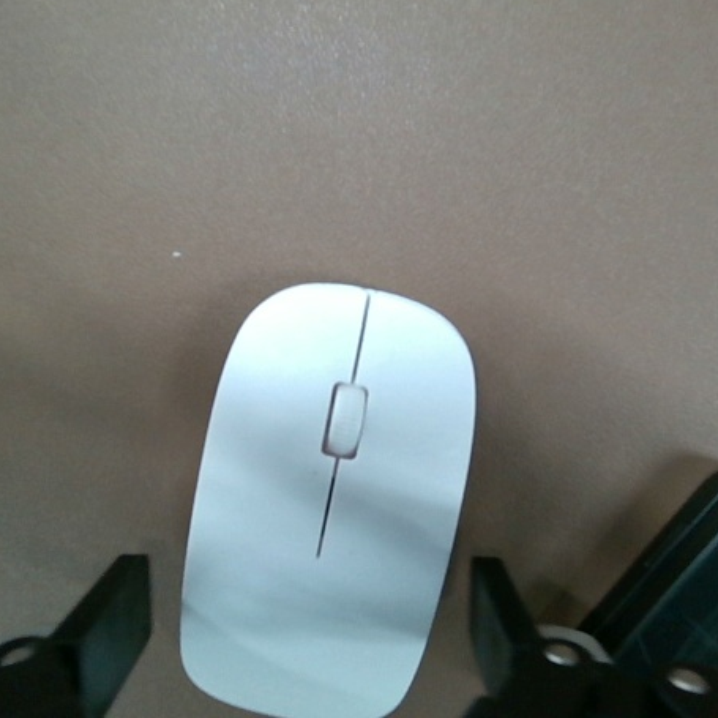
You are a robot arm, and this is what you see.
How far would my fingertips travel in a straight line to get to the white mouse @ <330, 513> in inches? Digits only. 1.5
